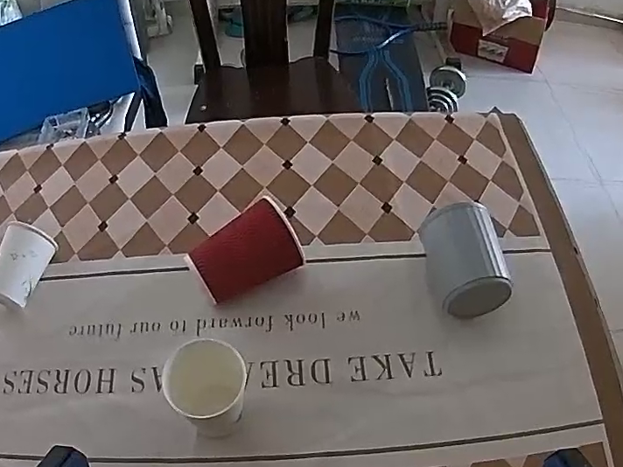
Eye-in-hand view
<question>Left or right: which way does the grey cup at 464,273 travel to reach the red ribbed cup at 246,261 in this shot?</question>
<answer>left</answer>
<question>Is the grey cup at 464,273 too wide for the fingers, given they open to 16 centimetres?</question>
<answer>No</answer>
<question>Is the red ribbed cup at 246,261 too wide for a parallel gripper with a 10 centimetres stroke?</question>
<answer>No</answer>
